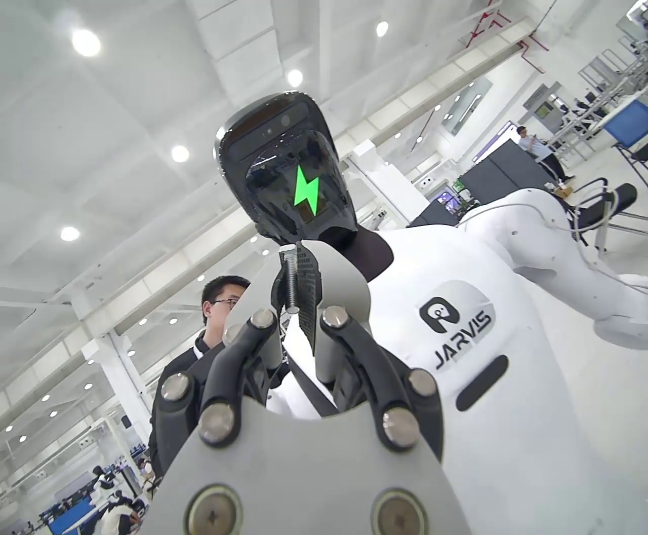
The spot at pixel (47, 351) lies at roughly 4.79 metres from the camera.
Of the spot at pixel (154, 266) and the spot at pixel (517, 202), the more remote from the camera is the spot at pixel (154, 266).
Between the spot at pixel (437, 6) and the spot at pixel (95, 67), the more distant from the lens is the spot at pixel (437, 6).
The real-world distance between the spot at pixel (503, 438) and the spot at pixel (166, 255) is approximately 5.72 metres.
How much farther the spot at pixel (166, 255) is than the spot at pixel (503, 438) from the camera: 4.77 metres.
